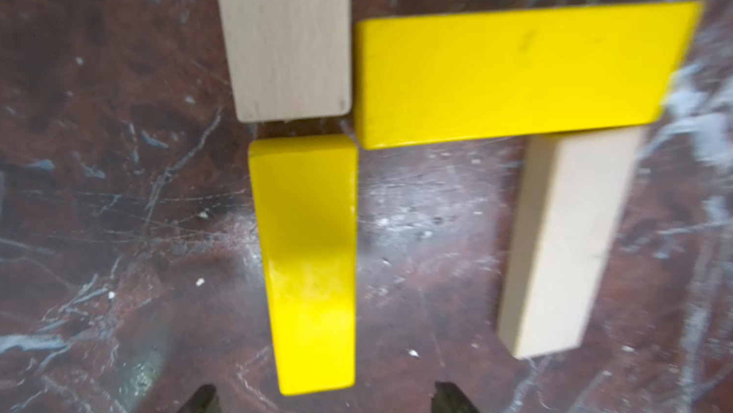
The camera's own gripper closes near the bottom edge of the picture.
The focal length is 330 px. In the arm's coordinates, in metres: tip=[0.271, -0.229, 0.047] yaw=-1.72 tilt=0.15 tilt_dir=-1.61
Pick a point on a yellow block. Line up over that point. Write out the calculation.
Yellow block: pixel (516, 73)
Where the gripper would land: (317, 334)
Gap right in the image ≈ 0.055 m
Gap up in the image ≈ 0.081 m
Image right, in the arm's axes = (cos(yaw), sin(yaw)) = (cos(-1.72), sin(-1.72)) = (-0.149, -0.989)
Image up, in the arm's axes = (-sin(yaw), cos(yaw)) = (0.989, -0.149)
Move = gap right × image right + gap up × image up = 0.055 × (-0.149, -0.989) + 0.081 × (0.989, -0.149) = (0.072, -0.066) m
Target = tip + move = (0.271, -0.229) + (0.072, -0.066) = (0.343, -0.295) m
Distance to move = √(0.072² + (-0.066)²) = 0.098 m
Lined up before moving (within 0.02 m)? 0.098 ≥ 0.02, so no
